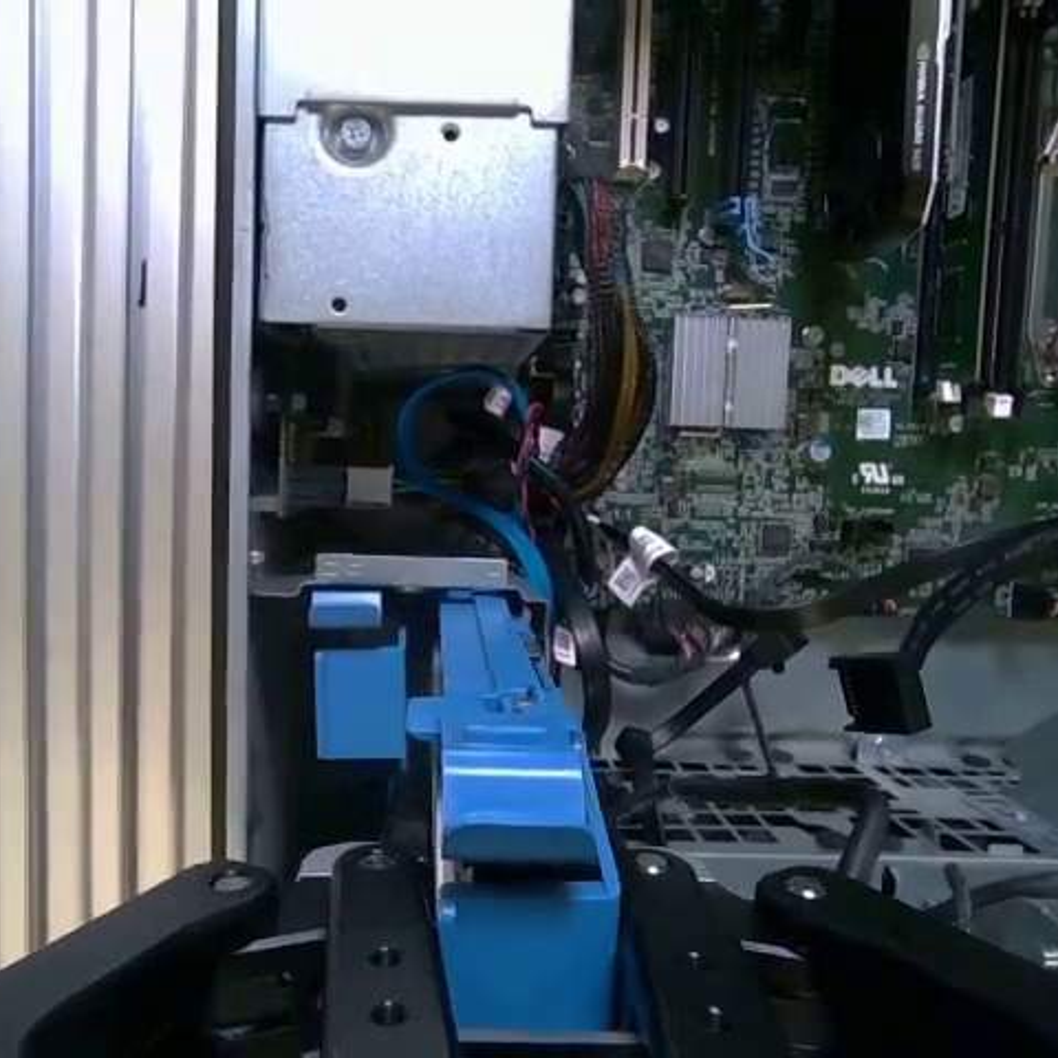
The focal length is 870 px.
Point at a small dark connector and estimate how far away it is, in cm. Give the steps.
Location: (887, 699)
Endpoints: (843, 693), (924, 693)
Apparent size = 924 - 843 = 81 px
Actual size ≈ 1.4 cm
Distance = focal length × actual size / apparent size = 870 × 1.4 / 81 = 15.0 cm
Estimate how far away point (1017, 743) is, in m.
0.308
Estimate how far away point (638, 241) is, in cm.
32.4
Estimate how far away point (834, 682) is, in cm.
35.3
